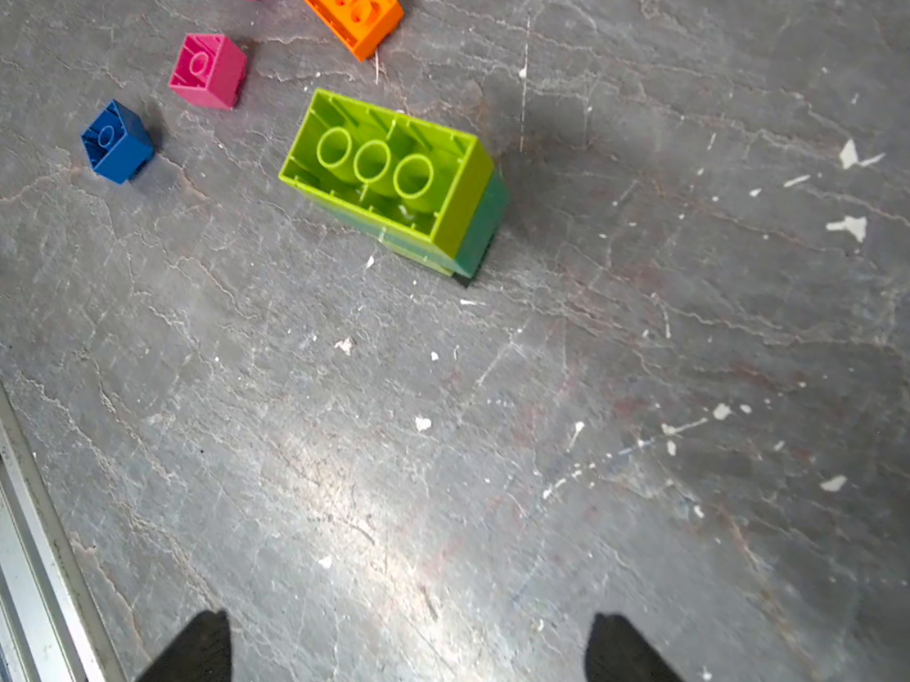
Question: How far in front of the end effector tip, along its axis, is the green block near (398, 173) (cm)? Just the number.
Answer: 10.8

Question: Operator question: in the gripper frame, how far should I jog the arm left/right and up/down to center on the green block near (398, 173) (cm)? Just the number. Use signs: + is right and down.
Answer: (-0.8, -5.0)

